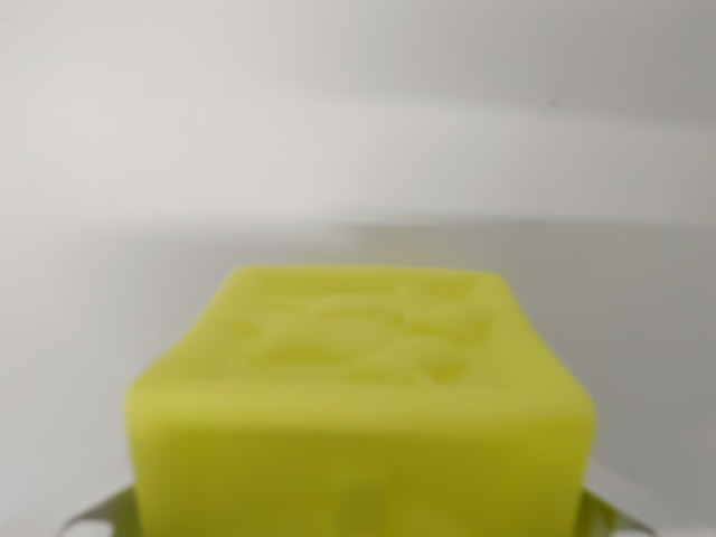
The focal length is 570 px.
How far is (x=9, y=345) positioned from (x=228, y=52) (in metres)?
0.10

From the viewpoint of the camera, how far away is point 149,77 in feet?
0.44

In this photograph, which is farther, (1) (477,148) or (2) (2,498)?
(2) (2,498)

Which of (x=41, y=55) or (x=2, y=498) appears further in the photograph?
(x=2, y=498)

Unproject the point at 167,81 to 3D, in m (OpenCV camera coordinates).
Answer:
(-0.047, -0.045, 0.135)

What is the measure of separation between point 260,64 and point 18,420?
121 mm

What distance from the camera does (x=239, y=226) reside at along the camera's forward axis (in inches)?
5.68

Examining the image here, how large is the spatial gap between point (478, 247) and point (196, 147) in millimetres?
74

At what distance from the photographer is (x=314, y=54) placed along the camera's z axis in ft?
0.43

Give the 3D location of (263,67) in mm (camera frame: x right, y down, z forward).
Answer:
(-24, -47, 133)

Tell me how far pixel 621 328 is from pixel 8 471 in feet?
0.59

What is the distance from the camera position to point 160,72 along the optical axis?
13.4 centimetres

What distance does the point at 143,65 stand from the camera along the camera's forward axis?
134mm

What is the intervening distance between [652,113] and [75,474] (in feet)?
0.60

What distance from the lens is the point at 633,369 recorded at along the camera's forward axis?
0.15 meters

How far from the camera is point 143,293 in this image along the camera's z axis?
0.492 feet

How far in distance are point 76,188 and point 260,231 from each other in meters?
0.05

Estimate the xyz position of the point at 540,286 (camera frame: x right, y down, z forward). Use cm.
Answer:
(4.5, 0.4, 14.7)

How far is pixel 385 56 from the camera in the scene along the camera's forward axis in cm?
13.2

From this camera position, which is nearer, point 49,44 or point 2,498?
point 49,44

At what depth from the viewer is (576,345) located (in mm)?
151
